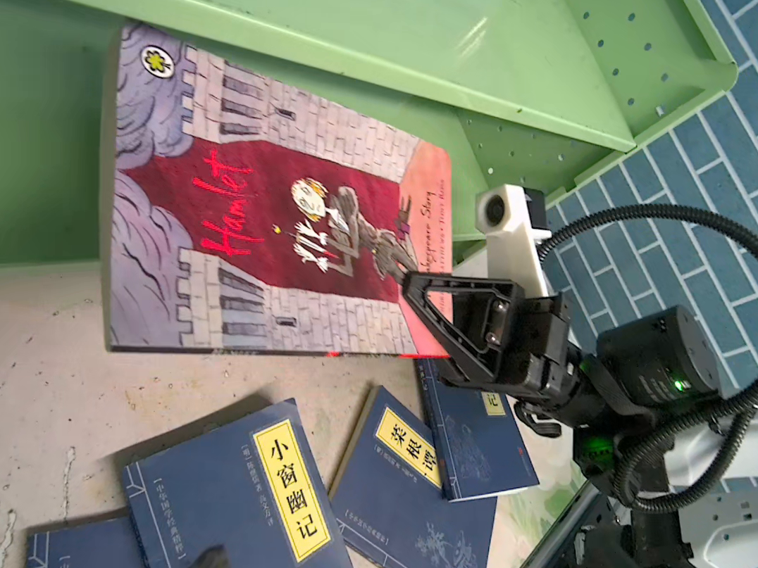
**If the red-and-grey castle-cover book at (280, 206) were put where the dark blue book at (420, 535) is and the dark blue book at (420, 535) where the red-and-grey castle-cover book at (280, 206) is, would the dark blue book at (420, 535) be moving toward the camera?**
yes

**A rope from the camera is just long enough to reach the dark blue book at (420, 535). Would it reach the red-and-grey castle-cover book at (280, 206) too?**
yes

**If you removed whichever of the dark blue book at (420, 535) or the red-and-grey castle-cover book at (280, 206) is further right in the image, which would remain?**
the red-and-grey castle-cover book

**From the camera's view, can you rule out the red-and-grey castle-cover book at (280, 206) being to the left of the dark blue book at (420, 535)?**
no

